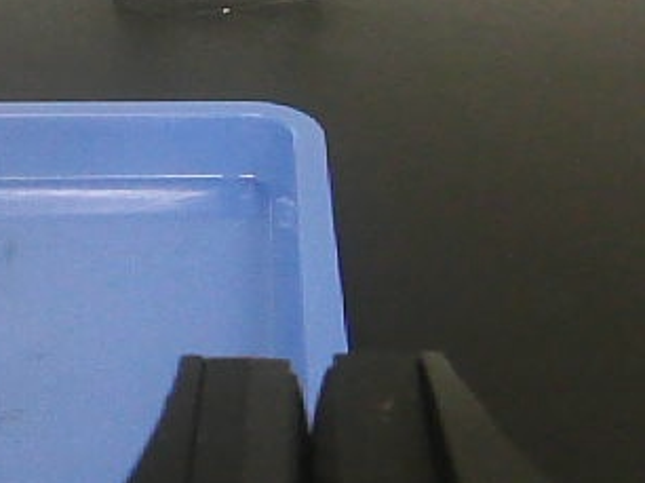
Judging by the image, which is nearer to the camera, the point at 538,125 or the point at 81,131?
the point at 81,131

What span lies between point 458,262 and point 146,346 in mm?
134

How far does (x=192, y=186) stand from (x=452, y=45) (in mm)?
232

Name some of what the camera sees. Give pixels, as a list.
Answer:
- bright blue plastic tray (165, 382)

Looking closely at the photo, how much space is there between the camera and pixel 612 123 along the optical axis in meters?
0.550

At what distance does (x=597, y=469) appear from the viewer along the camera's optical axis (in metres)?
0.342

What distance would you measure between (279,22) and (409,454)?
0.591m

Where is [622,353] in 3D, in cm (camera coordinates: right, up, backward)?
(11.0, -4.0, -38.9)

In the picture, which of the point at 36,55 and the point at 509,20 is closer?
the point at 36,55

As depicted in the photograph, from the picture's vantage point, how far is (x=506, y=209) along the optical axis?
474 millimetres

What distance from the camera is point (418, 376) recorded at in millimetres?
110

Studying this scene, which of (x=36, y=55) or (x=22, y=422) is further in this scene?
(x=36, y=55)

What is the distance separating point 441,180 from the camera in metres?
0.495

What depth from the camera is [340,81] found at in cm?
59.2

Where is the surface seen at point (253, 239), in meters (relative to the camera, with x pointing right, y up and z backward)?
(-0.029, 0.001, -0.451)

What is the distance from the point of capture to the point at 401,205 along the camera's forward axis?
47.4 centimetres

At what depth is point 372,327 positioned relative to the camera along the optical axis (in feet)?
1.308

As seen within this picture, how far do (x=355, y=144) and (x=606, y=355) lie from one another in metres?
0.186
